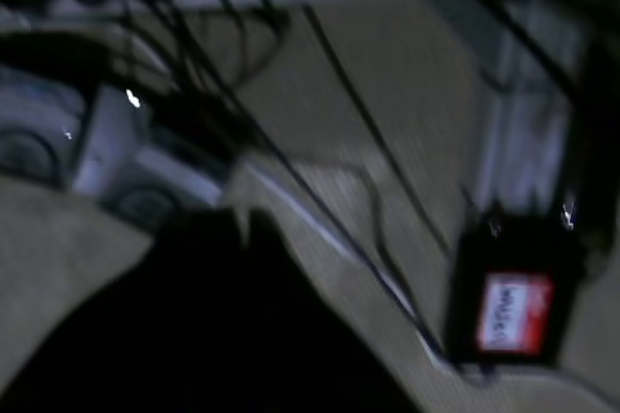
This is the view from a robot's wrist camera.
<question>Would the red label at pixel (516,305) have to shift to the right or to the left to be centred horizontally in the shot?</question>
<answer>Left.</answer>
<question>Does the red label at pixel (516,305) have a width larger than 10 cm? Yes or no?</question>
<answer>No.</answer>
